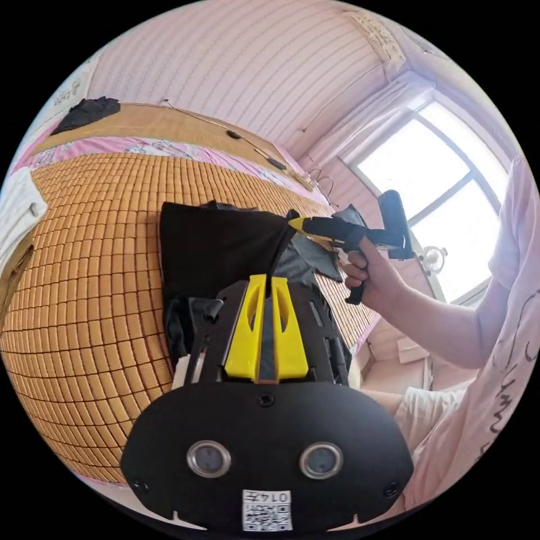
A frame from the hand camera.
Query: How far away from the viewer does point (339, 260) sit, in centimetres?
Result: 75.5
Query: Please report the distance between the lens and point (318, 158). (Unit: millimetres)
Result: 1573
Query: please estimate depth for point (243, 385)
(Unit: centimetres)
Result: 5.0
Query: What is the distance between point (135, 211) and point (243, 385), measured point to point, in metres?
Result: 0.426
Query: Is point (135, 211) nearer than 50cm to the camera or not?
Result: yes
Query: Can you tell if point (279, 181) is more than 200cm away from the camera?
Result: no
